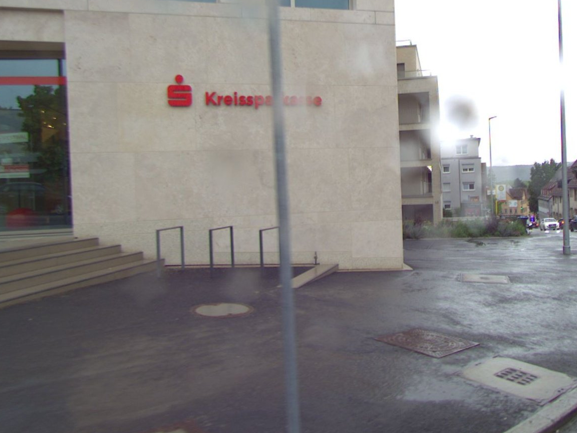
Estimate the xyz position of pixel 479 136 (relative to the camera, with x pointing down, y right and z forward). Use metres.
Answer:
(-11.75, 29.16, 72.74)

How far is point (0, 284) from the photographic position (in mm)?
6947

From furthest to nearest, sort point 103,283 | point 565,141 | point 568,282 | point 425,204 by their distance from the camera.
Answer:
point 425,204
point 565,141
point 568,282
point 103,283

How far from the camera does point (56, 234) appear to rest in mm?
10109

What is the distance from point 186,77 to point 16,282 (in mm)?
4581

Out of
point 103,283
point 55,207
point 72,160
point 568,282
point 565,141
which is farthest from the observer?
point 565,141

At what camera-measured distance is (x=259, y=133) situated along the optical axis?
9.99 m

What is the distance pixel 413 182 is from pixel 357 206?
32.6 metres

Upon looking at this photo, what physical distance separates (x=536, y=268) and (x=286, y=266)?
5.59m

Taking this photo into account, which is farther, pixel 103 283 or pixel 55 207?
pixel 55 207

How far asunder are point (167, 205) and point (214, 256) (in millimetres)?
1287

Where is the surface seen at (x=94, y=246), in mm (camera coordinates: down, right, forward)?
(502, -3419, 9484)

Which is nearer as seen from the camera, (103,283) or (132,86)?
(103,283)

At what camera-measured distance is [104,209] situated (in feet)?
32.1

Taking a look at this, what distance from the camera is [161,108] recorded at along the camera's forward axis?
9757 mm

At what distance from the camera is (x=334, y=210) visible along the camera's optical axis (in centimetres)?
1023

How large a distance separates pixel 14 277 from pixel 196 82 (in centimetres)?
451

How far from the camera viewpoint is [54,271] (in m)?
7.79

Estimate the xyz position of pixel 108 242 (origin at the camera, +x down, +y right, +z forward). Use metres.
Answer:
(0.45, -3.26, 9.74)

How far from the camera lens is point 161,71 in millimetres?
9738

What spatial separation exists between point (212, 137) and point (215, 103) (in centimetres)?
63

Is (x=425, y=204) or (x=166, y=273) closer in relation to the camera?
(x=166, y=273)

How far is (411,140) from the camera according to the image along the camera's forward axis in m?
41.3
